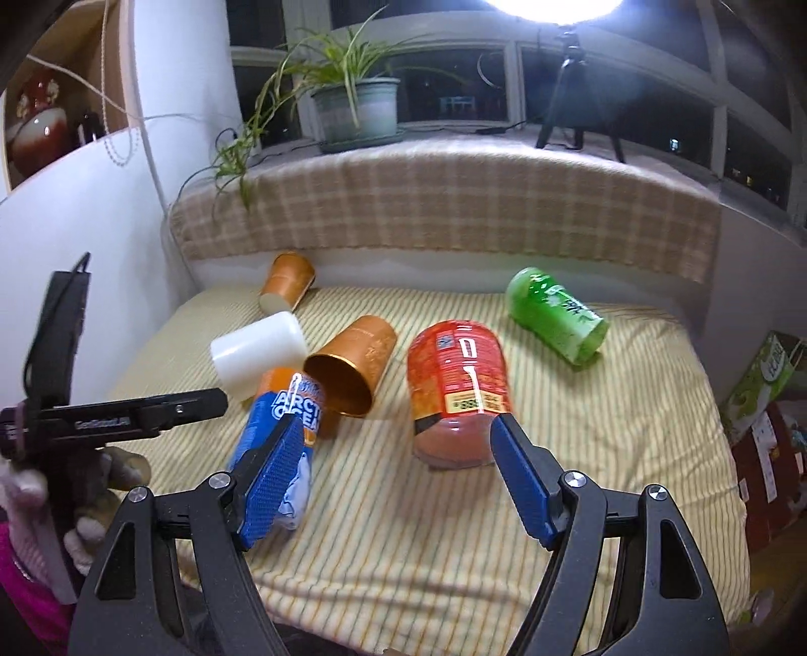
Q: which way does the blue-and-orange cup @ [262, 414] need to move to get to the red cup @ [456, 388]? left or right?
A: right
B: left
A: A
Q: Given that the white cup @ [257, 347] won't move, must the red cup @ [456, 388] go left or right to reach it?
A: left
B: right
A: A
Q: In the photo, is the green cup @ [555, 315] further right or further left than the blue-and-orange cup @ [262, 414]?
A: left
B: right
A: B
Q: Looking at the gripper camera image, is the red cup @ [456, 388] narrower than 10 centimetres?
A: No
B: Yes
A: B
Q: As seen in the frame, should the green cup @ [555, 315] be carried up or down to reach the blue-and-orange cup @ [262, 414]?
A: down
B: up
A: A
